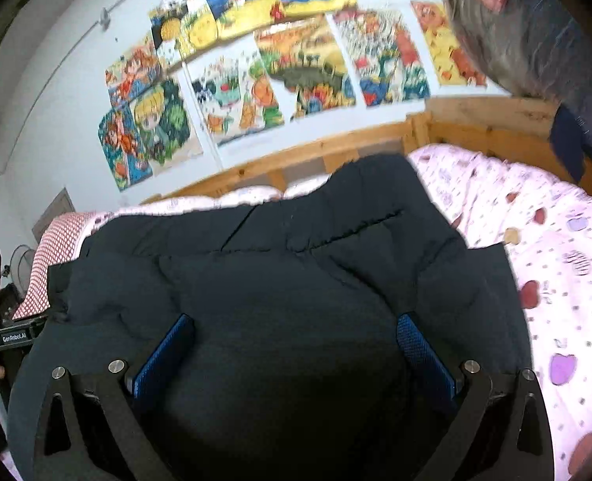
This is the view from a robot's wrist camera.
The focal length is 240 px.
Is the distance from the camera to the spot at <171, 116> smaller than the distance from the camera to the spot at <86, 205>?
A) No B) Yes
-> B
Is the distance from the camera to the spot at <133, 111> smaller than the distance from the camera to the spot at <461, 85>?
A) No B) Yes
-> A
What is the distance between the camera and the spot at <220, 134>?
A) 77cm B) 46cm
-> A
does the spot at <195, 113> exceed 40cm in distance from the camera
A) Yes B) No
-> A
